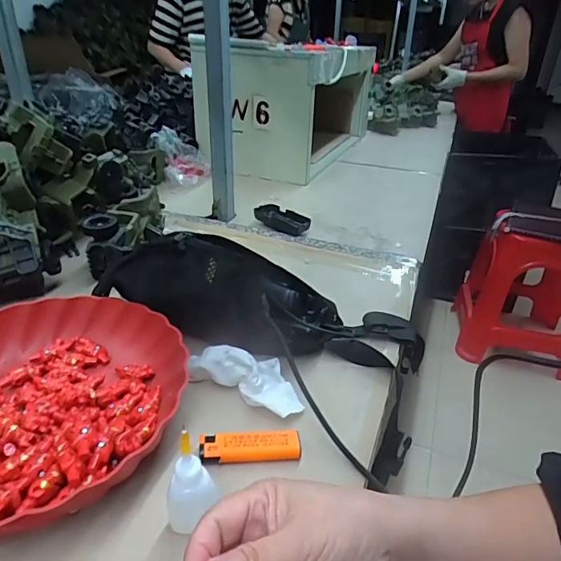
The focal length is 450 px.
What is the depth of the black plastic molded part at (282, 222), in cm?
82.5
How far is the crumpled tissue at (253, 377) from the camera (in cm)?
42.2
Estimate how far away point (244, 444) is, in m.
0.352
